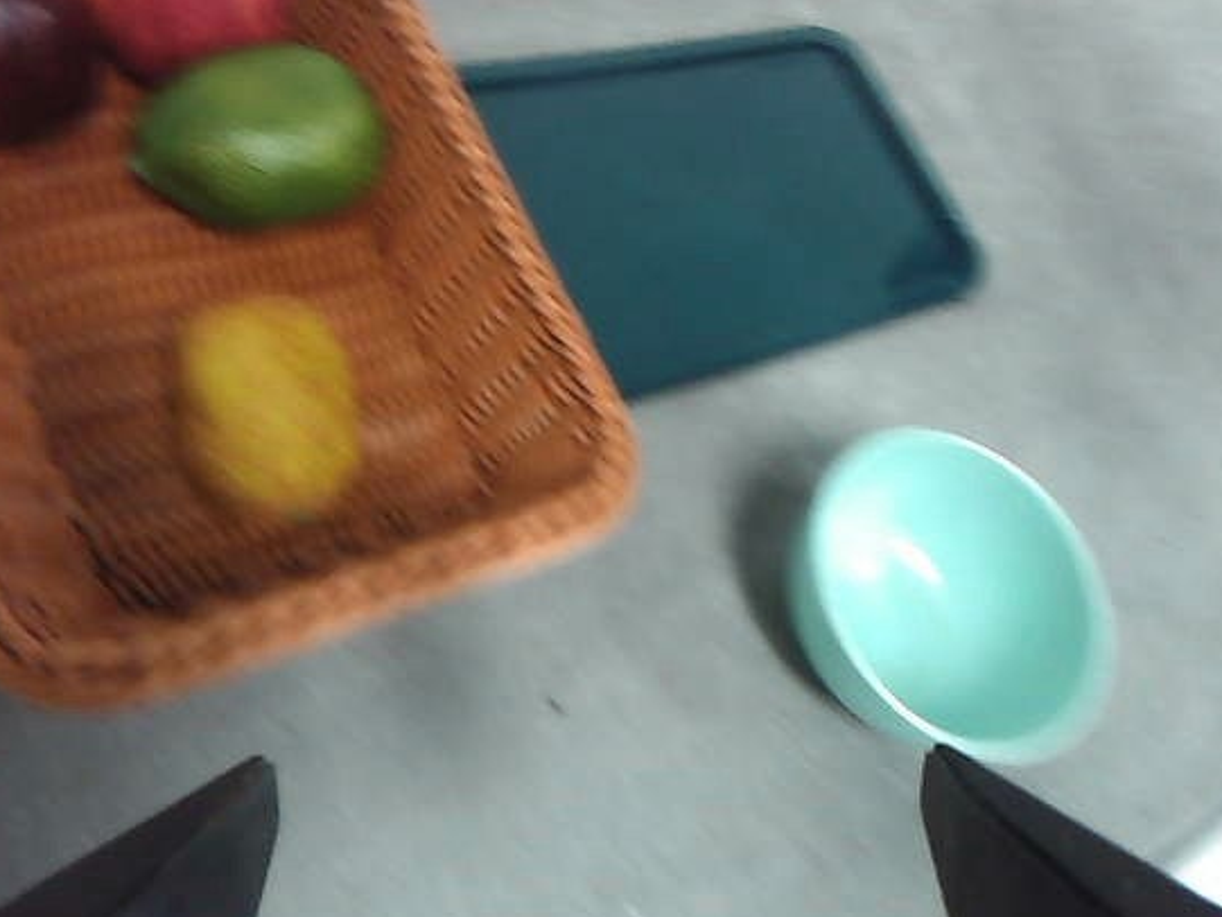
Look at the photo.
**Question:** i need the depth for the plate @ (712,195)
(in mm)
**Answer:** 467 mm

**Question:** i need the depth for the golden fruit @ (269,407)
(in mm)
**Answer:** 301 mm

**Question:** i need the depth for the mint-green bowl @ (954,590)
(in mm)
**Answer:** 435 mm

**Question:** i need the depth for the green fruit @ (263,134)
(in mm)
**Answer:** 330 mm

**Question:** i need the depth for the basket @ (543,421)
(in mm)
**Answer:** 347 mm

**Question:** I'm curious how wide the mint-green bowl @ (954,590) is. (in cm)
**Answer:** 12.7 cm

